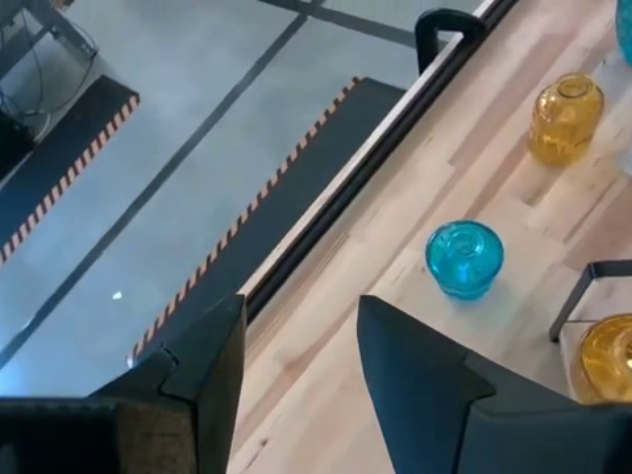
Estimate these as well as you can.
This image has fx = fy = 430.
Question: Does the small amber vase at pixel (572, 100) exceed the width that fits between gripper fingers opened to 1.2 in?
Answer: yes

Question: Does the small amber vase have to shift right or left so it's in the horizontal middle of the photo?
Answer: left

